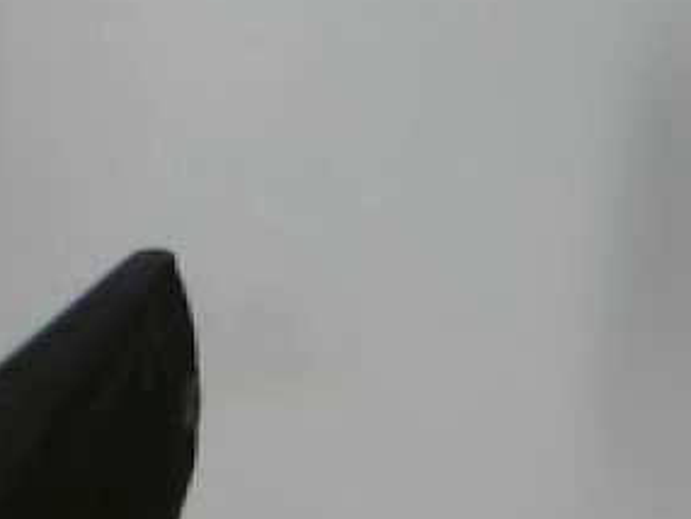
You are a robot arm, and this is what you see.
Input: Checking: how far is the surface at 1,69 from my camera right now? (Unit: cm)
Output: 34.8 centimeters
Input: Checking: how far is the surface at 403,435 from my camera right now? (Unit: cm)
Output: 36.0 centimeters
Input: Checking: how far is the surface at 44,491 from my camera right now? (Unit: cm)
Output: 9.0 centimeters
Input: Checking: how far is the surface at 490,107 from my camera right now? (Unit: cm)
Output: 32.7 centimeters
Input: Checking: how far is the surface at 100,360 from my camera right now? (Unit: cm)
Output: 9.9 centimeters
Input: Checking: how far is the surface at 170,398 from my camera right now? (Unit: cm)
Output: 11.7 centimeters
